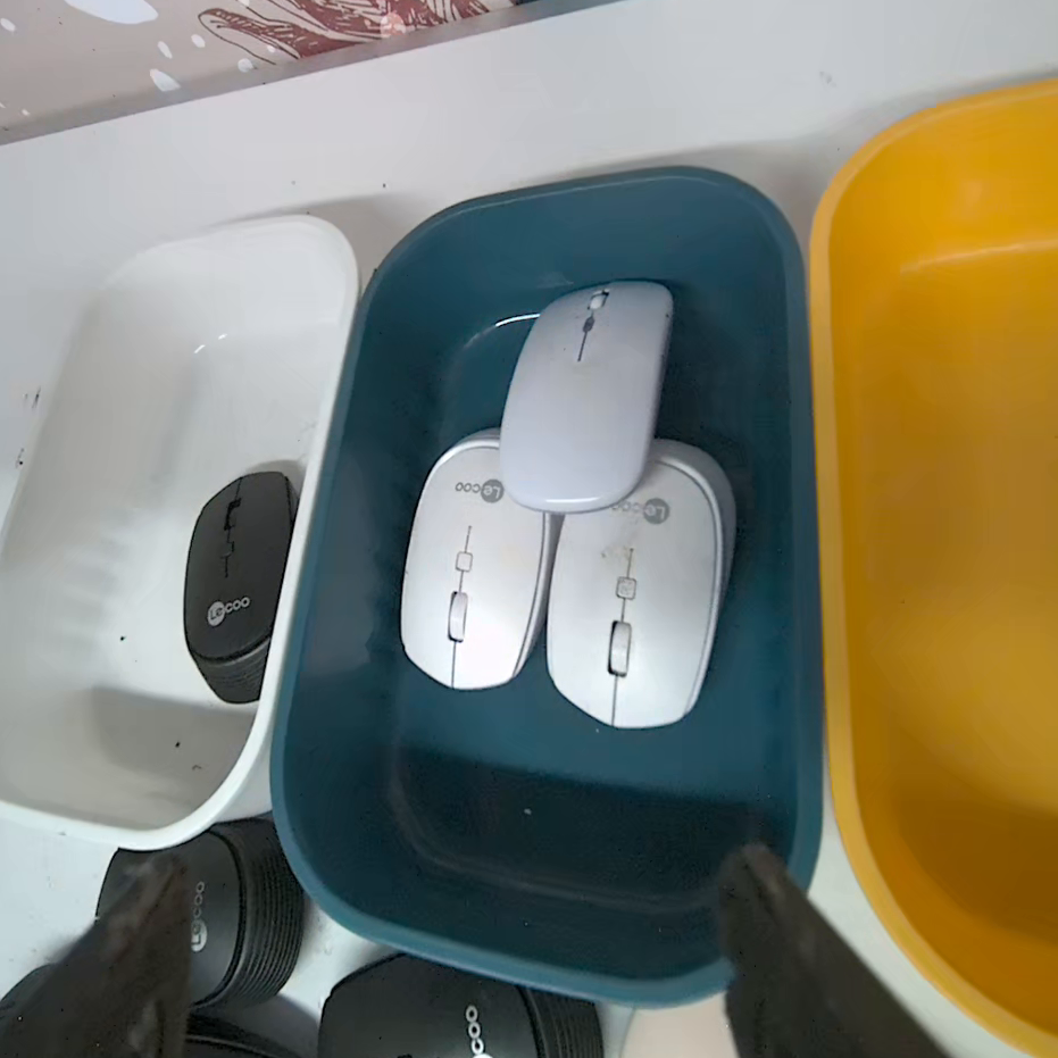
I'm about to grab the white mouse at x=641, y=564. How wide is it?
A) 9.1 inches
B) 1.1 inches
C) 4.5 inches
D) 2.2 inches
D

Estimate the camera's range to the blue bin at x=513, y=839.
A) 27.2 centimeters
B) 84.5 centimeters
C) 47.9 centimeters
A

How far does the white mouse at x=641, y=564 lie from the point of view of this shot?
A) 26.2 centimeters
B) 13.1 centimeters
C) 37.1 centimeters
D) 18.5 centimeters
A

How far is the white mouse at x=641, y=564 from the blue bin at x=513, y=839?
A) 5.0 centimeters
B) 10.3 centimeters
B

